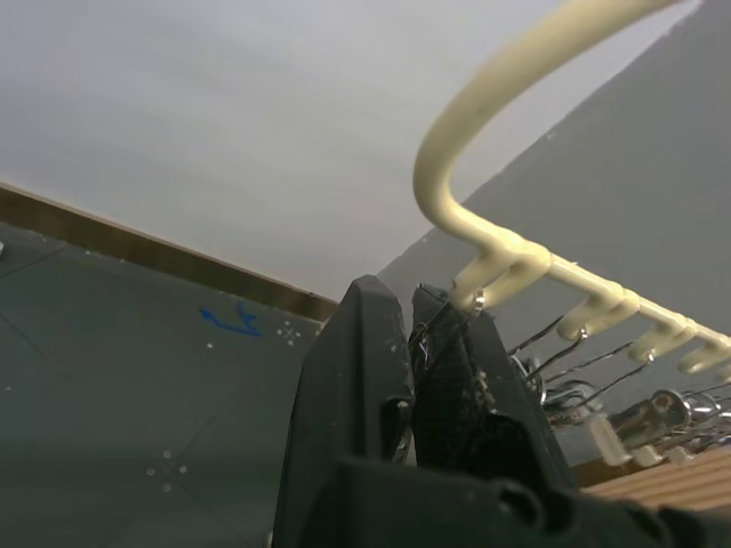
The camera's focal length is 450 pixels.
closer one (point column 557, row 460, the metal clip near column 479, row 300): Point column 557, row 460.
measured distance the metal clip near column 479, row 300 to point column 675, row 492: 21 inches.
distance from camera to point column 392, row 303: 3 inches.
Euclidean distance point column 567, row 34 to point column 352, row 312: 2 inches.
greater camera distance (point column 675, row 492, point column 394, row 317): Point column 675, row 492.
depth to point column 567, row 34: 3 inches.
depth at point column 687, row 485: 18 inches.
